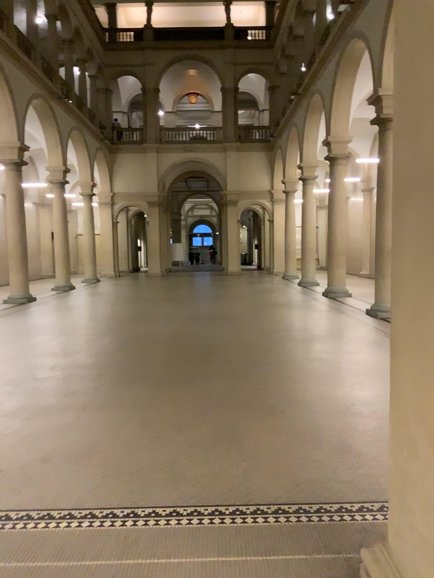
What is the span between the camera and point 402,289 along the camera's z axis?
74.3 inches

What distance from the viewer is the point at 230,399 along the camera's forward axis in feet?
15.4

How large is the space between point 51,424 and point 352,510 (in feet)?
8.62

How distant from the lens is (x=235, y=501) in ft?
9.48

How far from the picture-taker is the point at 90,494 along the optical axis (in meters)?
3.00

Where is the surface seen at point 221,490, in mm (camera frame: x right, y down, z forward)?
(34, 1307, 3027)

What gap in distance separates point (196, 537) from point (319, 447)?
54.7 inches

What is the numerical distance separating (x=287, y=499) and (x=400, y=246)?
181 cm

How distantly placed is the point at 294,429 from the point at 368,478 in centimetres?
90

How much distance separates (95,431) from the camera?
4.02 meters

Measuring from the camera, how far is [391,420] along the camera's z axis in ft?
6.35

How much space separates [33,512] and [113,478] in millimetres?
544

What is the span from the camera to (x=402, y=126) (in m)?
1.81

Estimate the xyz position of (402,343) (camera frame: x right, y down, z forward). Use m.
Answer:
(0.73, 0.24, 1.88)

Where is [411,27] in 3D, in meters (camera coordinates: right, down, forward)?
(0.69, -0.90, 1.69)

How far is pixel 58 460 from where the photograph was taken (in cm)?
350

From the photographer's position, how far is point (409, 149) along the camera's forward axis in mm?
1787
